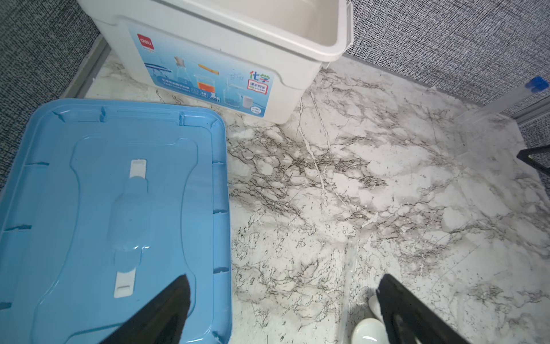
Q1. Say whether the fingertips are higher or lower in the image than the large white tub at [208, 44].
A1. Lower

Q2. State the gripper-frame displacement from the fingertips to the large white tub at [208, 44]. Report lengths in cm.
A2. left by 8.7, then up by 11.7, then forward by 21.3

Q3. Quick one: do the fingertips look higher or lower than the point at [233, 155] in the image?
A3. Lower

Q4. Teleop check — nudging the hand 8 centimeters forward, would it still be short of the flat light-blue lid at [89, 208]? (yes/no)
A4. Yes

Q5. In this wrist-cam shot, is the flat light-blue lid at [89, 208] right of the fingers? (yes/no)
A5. No

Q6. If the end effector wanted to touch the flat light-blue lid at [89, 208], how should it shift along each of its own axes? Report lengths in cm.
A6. left by 24.5, then down by 5.6, then forward by 14.4

